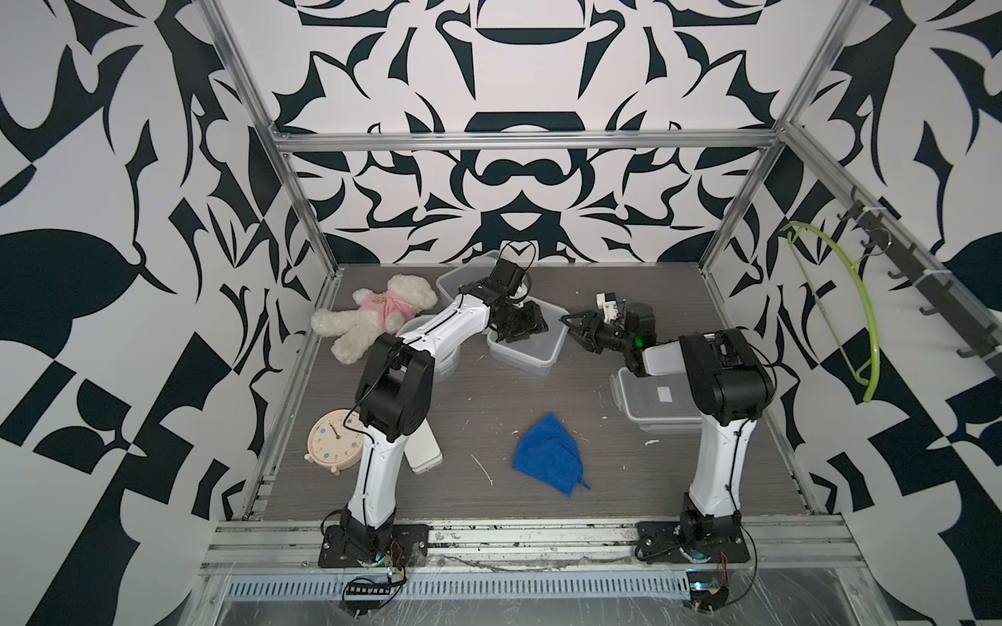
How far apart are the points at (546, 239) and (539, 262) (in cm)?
8.0
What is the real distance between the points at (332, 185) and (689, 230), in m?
1.012
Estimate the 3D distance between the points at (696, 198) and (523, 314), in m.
0.636
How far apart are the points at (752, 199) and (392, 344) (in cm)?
101.9
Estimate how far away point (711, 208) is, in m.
1.123
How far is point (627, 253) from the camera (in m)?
1.250
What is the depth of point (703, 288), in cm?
118.0
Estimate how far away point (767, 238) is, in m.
0.995
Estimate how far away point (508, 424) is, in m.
0.909
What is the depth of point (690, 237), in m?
1.199
